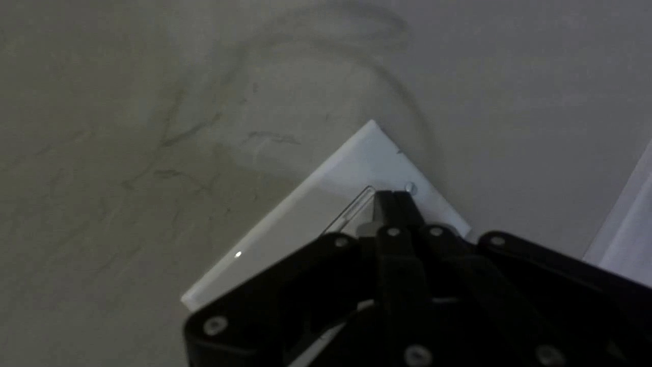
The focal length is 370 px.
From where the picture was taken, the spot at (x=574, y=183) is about 23.8 cm away.
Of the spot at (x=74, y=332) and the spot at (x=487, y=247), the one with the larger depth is the spot at (x=74, y=332).
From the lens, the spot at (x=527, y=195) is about 22.7 cm away.
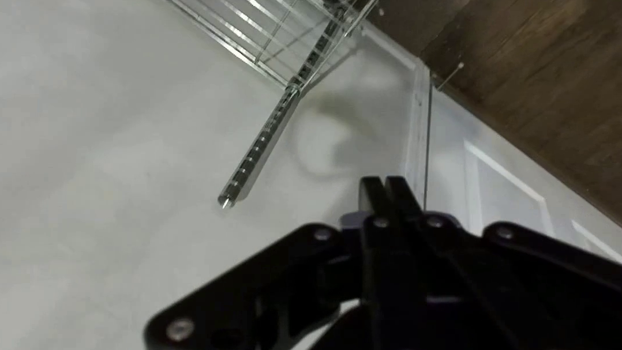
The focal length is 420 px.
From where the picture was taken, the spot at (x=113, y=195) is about 44.4 cm away.
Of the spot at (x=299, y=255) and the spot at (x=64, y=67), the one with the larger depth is the spot at (x=64, y=67).
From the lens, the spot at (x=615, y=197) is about 117.9 cm away.
